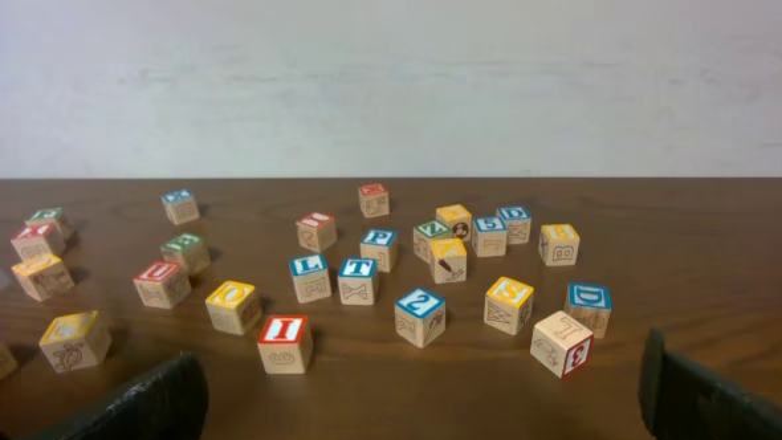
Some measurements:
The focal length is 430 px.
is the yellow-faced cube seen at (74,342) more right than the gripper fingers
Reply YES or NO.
NO.
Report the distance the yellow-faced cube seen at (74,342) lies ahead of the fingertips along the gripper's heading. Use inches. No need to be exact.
About 7 in.
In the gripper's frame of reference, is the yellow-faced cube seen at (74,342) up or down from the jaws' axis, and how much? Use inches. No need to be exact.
Down: 5 in.
